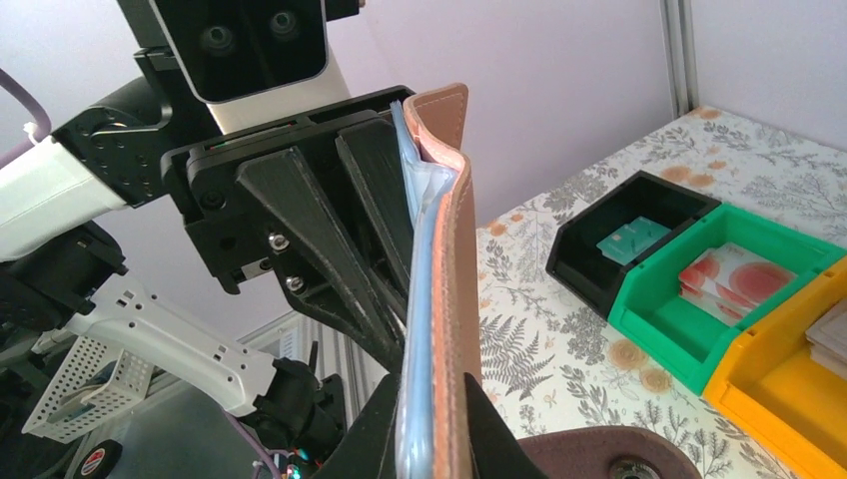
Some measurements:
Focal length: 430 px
Prompt: Whats the length of the green plastic bin located at (651, 311)
Answer in centimeters.
Response: 18.3 centimetres

Prompt: Out of the green plastic bin located at (651, 311) and the teal credit card, which is closer in?
Response: the green plastic bin

Prompt: Roughly how far is the green plastic bin located at (651, 311) from the black plastic bin located at (648, 197) in the actual scene? Answer in centimeters.
Response: 16.1 centimetres

